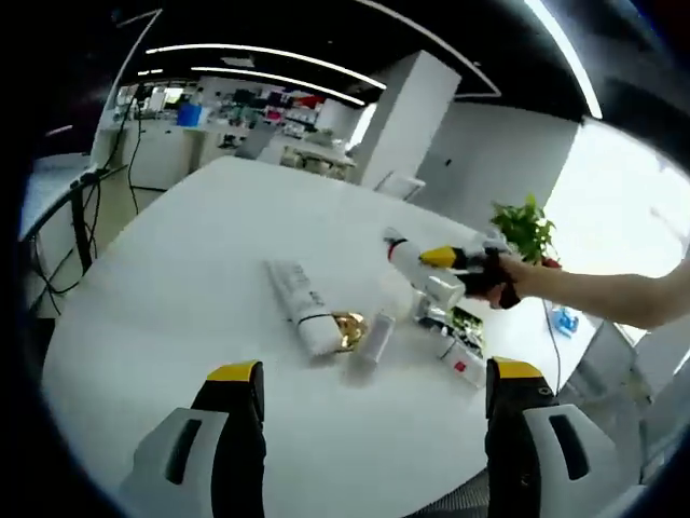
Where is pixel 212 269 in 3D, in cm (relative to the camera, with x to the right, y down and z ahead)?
(-21.6, 0.5, 26.4)

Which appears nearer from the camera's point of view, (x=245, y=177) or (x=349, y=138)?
(x=245, y=177)

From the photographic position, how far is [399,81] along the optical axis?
2.080 m

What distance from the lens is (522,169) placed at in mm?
2058

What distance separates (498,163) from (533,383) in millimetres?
3035

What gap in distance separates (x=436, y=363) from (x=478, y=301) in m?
0.295

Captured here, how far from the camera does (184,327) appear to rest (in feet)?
0.580

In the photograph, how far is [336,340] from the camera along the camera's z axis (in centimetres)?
23.1

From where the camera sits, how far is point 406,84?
6.551 feet

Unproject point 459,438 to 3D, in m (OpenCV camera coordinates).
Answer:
(0.104, 0.196, 0.190)

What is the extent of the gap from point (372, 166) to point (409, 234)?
7.037 feet

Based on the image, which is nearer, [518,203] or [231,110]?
[518,203]

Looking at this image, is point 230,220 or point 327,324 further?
point 230,220

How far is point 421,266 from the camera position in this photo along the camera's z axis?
305mm

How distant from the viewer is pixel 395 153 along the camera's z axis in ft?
8.354

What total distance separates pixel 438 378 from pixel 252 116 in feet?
17.640

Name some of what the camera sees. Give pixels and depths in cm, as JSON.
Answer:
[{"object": "white table", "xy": [183, 281], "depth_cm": 22.2}]

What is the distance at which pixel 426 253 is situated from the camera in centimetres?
30.7
